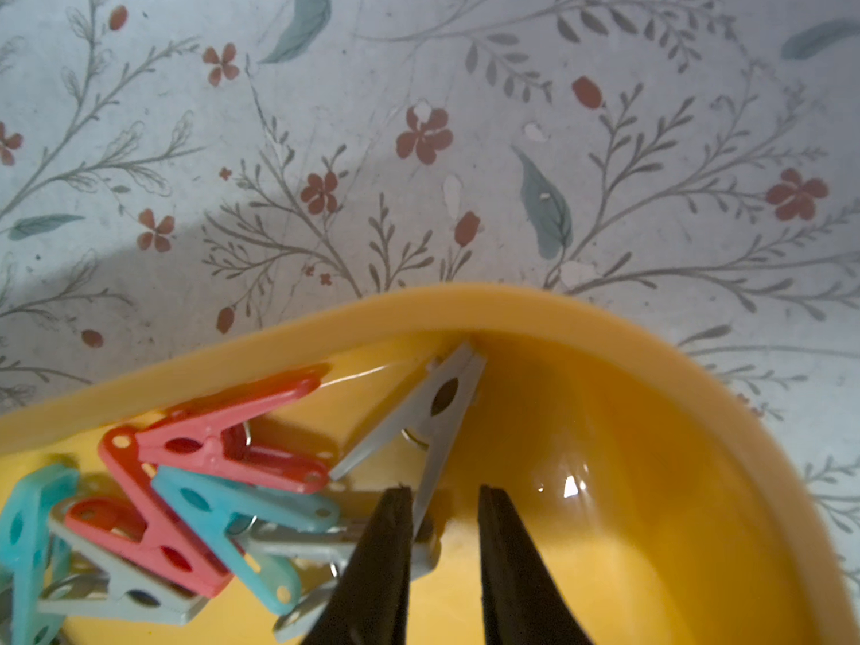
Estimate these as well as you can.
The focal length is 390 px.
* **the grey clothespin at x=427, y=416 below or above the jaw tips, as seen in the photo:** above
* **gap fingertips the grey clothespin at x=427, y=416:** 1 in
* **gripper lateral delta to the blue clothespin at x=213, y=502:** left 3 in
